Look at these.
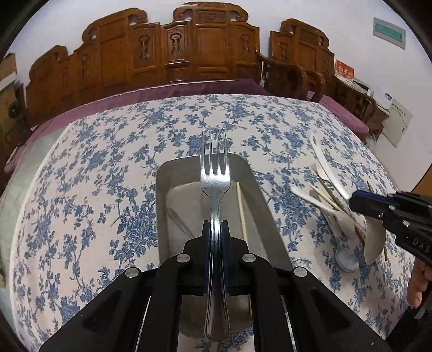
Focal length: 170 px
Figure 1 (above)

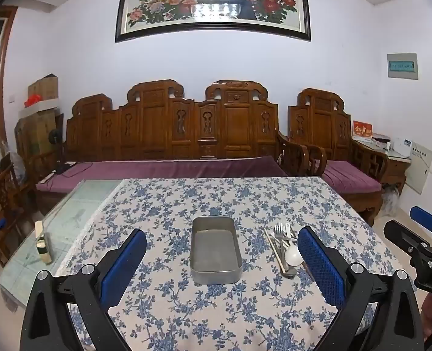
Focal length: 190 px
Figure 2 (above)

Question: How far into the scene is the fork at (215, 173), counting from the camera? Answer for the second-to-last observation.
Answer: roughly 14.5 cm

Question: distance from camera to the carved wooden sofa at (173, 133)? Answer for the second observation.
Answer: roughly 151.3 cm

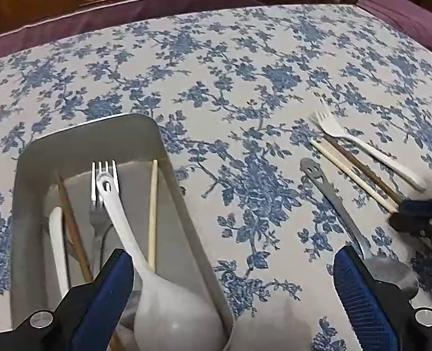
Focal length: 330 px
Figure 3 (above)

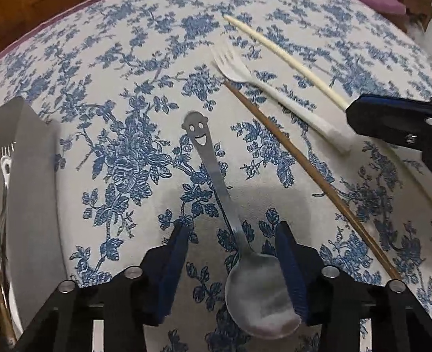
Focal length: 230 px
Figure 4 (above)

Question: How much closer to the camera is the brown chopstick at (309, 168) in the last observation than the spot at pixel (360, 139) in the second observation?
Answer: 129.0 cm

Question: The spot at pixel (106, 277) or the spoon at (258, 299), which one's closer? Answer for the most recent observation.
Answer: the spoon at (258, 299)

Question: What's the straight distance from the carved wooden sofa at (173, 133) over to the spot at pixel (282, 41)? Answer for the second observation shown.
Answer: roughly 127.9 cm

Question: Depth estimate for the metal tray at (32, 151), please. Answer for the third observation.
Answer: roughly 24.9 cm

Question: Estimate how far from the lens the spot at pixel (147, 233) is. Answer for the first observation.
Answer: roughly 20.4 cm

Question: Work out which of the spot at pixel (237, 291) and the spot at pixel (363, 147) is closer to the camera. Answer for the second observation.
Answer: the spot at pixel (237, 291)

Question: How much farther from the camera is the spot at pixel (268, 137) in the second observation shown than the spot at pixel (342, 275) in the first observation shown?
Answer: 134.9 cm

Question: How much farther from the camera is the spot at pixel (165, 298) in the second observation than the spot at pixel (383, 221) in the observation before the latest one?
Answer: 9.8 cm

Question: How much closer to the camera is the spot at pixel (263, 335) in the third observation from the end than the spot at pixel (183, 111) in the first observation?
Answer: 16.1 cm

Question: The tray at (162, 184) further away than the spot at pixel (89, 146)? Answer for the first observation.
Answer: nope

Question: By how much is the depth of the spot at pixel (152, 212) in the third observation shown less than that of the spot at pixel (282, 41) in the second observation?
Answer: 100.4 cm

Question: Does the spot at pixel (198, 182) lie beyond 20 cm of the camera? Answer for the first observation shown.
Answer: yep

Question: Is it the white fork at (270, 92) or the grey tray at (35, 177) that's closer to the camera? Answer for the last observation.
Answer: the grey tray

